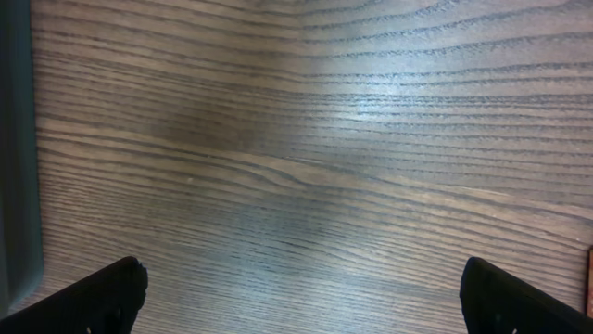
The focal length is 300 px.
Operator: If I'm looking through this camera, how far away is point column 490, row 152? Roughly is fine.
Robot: 18 centimeters
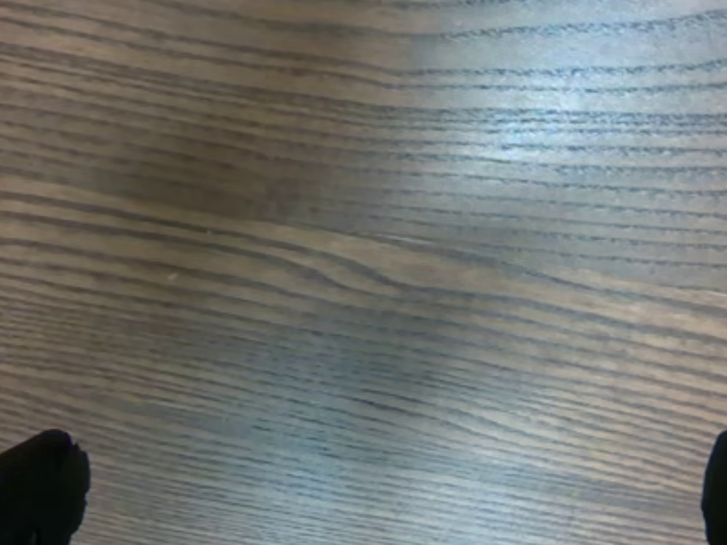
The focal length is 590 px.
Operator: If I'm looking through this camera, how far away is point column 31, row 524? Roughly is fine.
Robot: 9 centimeters
